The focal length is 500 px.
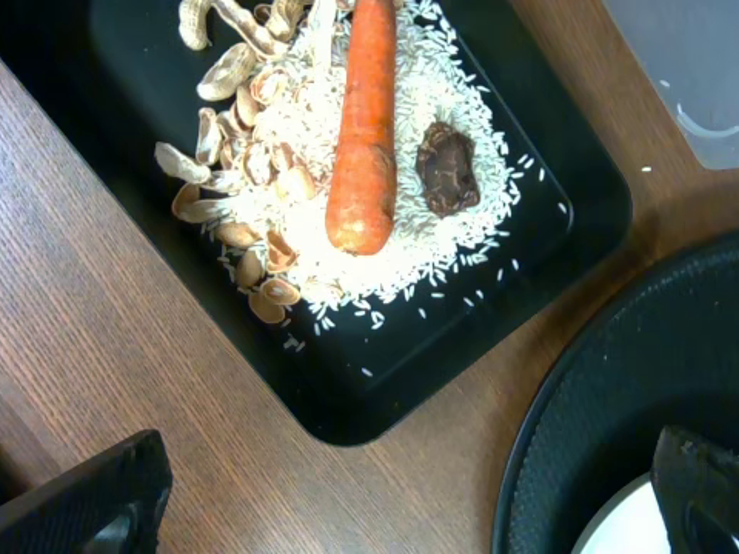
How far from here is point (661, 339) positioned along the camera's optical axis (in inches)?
10.70

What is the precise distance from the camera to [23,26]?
24.1 cm

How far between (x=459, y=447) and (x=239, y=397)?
0.119 metres

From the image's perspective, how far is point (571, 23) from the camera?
261 mm

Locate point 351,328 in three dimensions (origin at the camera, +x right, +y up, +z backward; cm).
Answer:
(-0.8, -2.7, -26.1)

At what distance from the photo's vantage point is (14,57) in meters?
0.231

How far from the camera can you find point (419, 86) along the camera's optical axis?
0.825 feet

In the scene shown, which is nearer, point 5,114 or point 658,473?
point 658,473

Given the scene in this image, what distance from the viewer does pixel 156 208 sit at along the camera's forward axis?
0.246 m

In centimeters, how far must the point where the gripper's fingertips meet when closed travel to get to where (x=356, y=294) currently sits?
16.7

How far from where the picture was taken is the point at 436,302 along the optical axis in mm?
263

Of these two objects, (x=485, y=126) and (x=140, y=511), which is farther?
(x=485, y=126)

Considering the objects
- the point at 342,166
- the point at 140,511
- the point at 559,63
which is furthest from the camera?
the point at 559,63

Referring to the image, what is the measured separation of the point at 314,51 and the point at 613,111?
0.164 metres

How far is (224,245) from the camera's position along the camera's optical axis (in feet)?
0.828

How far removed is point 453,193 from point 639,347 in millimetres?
140

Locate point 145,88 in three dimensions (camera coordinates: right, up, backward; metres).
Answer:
(-0.106, 0.090, -0.247)

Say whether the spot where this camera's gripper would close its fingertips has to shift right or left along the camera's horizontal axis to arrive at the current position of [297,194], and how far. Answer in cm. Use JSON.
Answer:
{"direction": "left", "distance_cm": 4.2}

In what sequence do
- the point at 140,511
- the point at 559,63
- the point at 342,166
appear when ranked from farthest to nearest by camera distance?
the point at 559,63, the point at 342,166, the point at 140,511

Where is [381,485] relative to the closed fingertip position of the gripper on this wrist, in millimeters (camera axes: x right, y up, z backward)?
(-1, -78, -173)

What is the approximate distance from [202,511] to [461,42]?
10.78 inches

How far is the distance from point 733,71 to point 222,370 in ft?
0.916

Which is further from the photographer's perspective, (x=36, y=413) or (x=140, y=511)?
(x=36, y=413)

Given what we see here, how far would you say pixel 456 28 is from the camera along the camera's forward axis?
0.829 ft

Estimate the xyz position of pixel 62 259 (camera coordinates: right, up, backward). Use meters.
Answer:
(-0.144, 0.008, -0.248)

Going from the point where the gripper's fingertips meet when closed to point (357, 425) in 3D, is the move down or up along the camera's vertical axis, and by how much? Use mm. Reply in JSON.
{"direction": "down", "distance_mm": 39}

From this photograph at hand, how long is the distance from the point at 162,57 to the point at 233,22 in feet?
0.124
